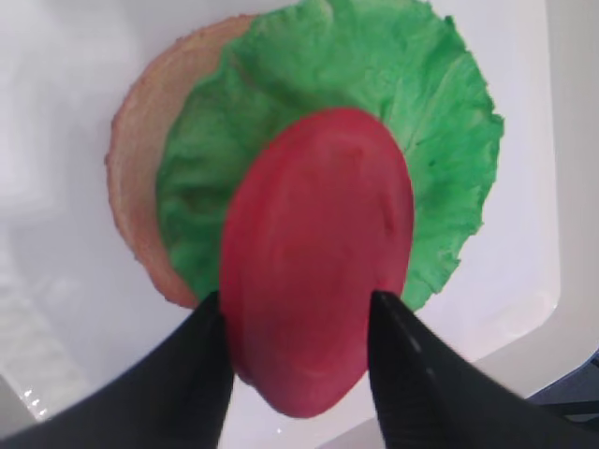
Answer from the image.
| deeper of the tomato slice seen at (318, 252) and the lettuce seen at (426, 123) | The lettuce |
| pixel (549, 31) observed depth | 173 mm |
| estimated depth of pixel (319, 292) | 114 mm |
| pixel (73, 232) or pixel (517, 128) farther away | Pixel (517, 128) |
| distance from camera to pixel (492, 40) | 167 mm |
